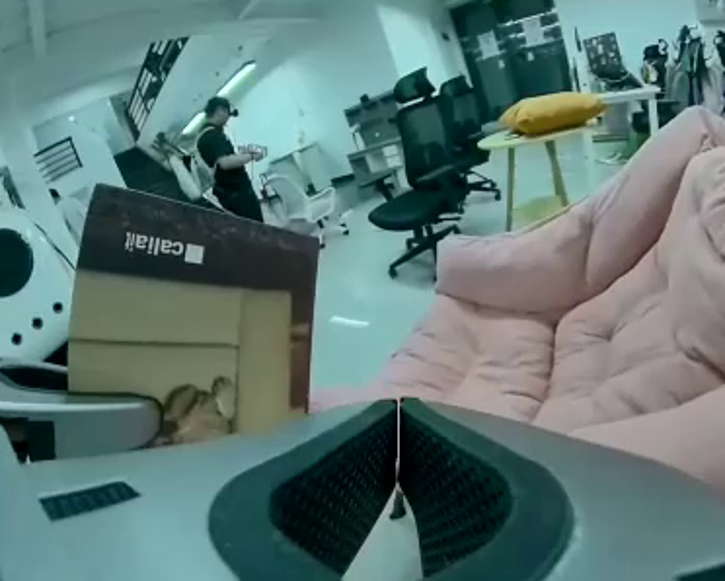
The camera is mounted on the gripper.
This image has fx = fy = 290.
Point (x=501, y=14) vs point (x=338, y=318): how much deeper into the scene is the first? 1.21m
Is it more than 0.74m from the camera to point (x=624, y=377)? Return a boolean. false
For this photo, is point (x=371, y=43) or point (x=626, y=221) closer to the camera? point (x=626, y=221)
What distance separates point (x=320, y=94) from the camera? 3.80m
